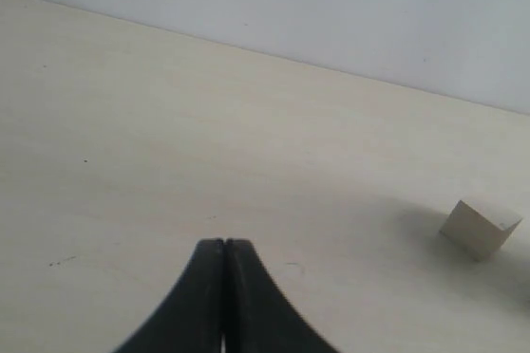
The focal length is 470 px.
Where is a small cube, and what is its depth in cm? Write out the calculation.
Location: (480, 226)
Endpoints: (463, 246), (494, 205)
Apparent size = √((494 - 463)² + (246 - 205)²) = 51 px
Actual size ≈ 4.4 cm
Distance from the camera = focal length · actual size / apparent size = 470 · 4.4 / 51 = 40.5 cm
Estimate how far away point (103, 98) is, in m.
0.50
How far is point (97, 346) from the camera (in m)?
0.28
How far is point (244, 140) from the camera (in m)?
0.49
